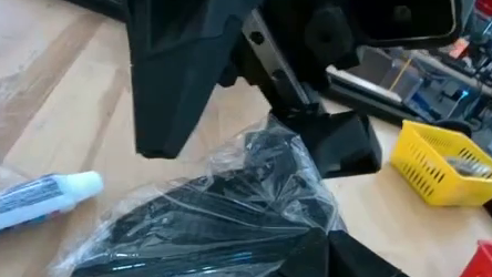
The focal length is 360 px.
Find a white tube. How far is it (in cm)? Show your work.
Pixel: (41, 198)
Opposite edges: (7, 189), (19, 224)
Apparent size = sqrt((19 - 7)^2 + (224 - 189)^2) = 37 px
Physical size ≈ 1.9 cm
Depth = focal length * physical size / apparent size = 360 * 1.9 / 37 = 18.5 cm
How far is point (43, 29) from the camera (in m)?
0.349
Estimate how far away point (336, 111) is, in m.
0.545
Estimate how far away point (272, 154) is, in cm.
14.8
